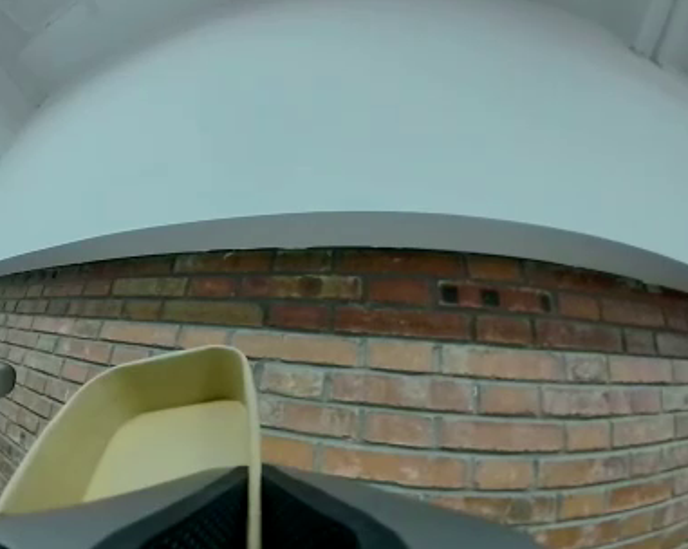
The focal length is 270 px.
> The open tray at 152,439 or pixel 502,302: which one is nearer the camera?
the open tray at 152,439
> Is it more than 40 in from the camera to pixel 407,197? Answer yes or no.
no
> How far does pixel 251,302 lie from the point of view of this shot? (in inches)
18.8 in
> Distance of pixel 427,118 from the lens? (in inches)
19.4 in
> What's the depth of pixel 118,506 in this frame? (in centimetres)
3.9 cm
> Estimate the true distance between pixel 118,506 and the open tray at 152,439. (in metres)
0.097 m
